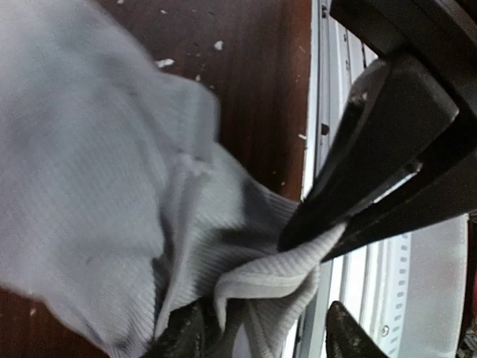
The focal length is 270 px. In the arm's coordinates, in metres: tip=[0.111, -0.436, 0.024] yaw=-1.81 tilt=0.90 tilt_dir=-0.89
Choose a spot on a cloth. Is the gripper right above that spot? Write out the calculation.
Cloth: pixel (132, 220)
Spot straight below the gripper: (262, 314)
Error right in the picture ≈ -0.048 m
Error up in the picture ≈ 0.034 m
Picture right, in the arm's axes = (cos(yaw), sin(yaw)) = (cos(-1.81), sin(-1.81)) = (-0.237, -0.972)
Picture up, in the arm's axes = (-sin(yaw), cos(yaw)) = (0.972, -0.237)
Move = error right · picture right + error up · picture up = -0.048 · (-0.237, -0.972) + 0.034 · (0.972, -0.237) = (0.044, 0.039) m
Goal = tip + move = (0.111, -0.436) + (0.044, 0.039) = (0.155, -0.397) m
Length of the move = √(0.044² + 0.039²) = 0.059 m
Lined up (within 0.02 m)? 0.059 ≥ 0.02, so no
